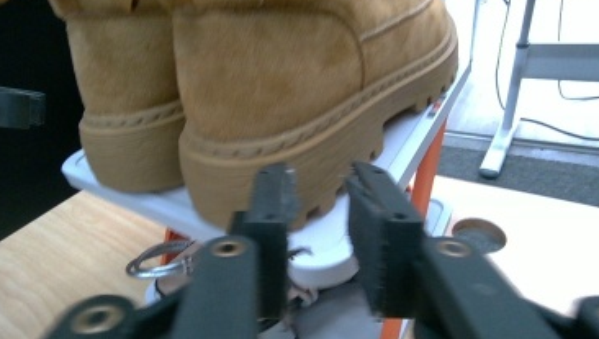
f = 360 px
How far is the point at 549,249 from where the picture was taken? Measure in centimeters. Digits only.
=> 33.9
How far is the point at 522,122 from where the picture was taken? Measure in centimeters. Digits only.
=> 165.9
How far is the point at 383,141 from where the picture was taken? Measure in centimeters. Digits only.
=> 21.4
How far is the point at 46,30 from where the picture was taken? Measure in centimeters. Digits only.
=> 96.1
